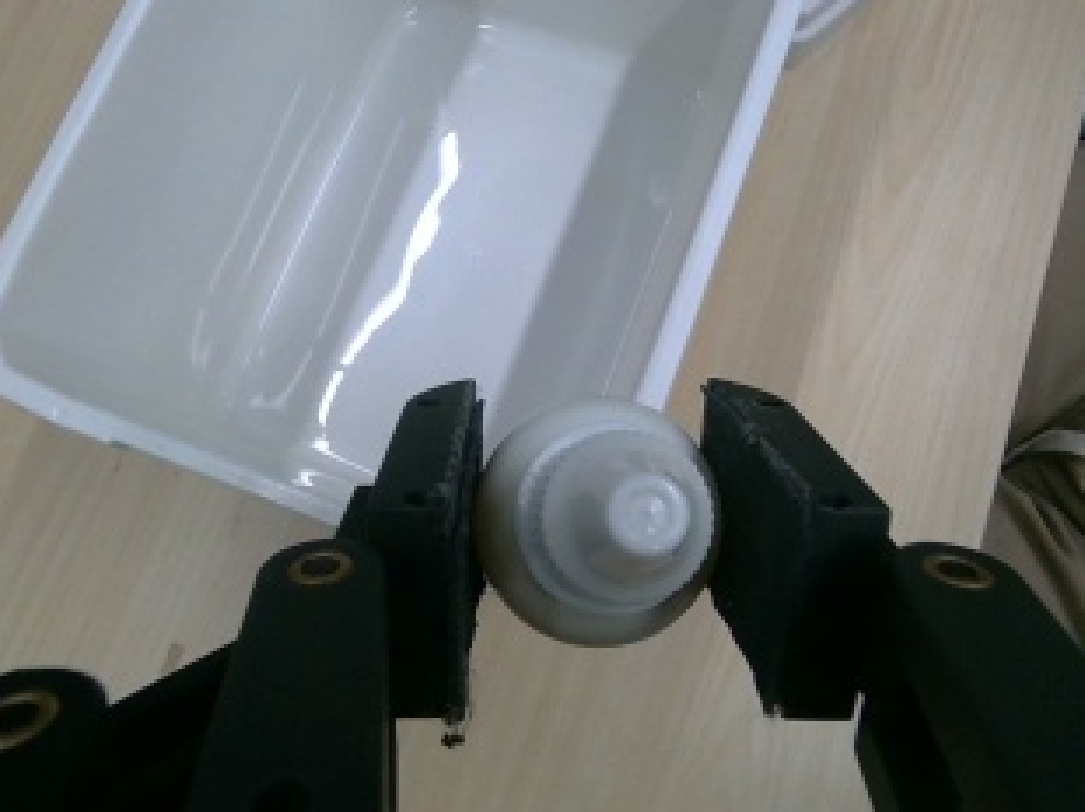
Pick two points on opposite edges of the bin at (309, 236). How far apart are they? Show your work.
Real size ≈ 19.3 cm
Edges: (1, 248), (719, 248)
Apparent size = 719 - 1 = 718 px
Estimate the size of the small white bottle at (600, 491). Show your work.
Real size ≈ 2.9 cm
Edges: (600, 400), (600, 645)
Apparent size = 645 - 400 = 245 px
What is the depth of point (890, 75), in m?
0.339
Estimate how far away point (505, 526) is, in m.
0.088
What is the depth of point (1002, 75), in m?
0.336
